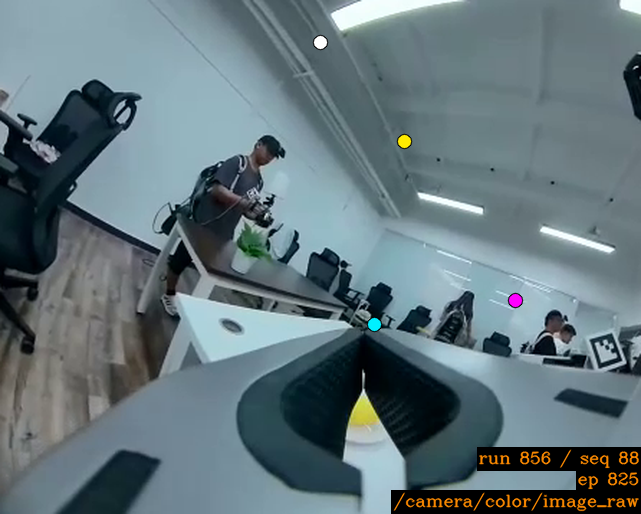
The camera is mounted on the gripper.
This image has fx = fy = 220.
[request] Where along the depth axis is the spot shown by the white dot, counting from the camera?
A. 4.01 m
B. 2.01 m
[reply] B
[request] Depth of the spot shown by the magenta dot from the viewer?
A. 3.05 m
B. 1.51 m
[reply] A
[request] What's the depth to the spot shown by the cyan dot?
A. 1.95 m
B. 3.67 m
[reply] B
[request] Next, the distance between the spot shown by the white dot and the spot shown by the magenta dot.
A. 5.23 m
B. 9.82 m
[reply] A
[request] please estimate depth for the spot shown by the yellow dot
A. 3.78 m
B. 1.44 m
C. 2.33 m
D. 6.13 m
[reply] A
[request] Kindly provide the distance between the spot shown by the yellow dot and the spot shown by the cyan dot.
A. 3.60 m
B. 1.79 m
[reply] A
